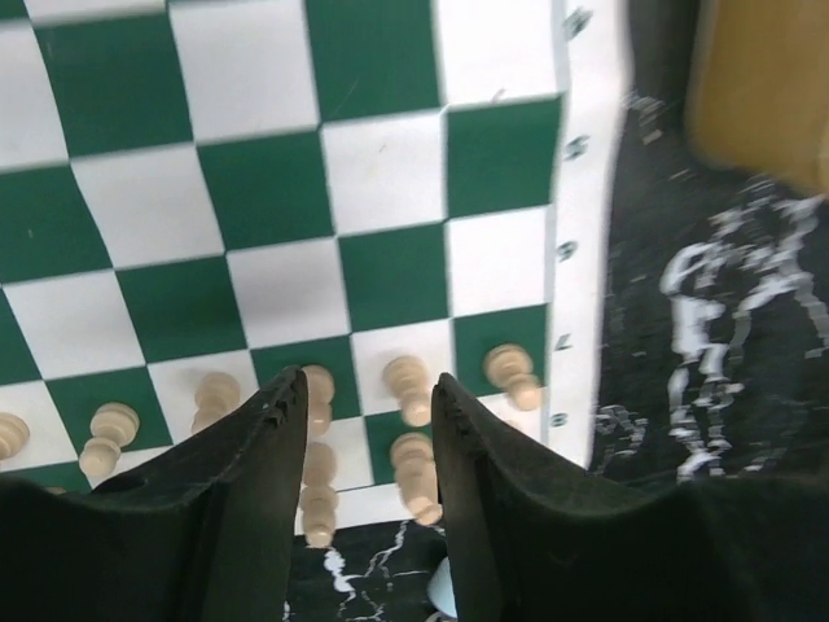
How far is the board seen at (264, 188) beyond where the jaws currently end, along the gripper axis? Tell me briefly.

Still 6.0 centimetres.

